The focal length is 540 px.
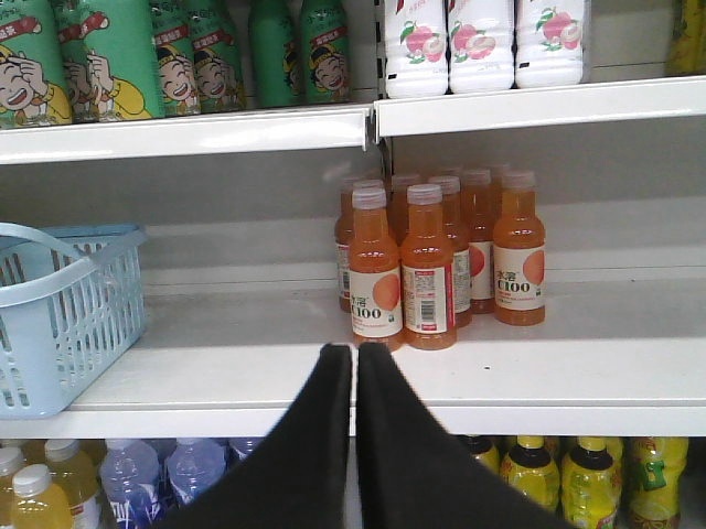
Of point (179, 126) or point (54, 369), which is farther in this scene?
point (54, 369)

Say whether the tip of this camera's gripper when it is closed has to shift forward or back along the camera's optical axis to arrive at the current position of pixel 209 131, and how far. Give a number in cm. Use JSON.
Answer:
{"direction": "forward", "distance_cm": 36.1}

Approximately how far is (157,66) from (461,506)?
567mm

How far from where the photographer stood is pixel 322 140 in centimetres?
47.5

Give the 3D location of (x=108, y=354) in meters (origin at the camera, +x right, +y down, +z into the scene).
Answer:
(-0.290, 0.126, 0.661)

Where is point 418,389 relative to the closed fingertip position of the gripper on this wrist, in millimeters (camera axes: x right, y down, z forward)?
(71, 117, 450)

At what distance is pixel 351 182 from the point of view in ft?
2.49

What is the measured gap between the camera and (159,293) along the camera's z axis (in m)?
0.91

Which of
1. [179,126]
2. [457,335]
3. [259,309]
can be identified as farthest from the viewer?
[259,309]

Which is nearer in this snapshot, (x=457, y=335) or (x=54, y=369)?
(x=54, y=369)

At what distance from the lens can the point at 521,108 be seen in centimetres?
44.8

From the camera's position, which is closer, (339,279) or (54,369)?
(54,369)

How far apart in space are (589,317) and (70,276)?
614mm

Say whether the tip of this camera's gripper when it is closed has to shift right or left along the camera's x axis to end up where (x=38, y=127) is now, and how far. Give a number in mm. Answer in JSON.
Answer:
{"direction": "left", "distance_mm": 298}

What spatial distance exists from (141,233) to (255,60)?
0.28m

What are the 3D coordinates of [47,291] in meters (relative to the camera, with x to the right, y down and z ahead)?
(-0.288, 0.040, 0.525)

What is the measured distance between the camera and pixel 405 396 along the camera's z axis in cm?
9.2

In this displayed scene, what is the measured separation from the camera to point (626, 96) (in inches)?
17.23

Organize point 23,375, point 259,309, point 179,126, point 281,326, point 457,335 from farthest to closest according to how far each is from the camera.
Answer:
point 259,309, point 281,326, point 457,335, point 23,375, point 179,126

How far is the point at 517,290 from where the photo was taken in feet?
2.25

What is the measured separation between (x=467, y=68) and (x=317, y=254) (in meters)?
0.43

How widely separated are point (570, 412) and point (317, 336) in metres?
0.32

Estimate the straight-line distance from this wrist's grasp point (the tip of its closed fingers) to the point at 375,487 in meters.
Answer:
0.04

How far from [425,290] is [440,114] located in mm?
238

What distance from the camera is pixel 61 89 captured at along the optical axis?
0.54 m

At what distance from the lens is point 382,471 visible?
71 millimetres

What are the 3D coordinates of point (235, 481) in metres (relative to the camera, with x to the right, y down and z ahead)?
(-0.014, 0.029, 0.068)
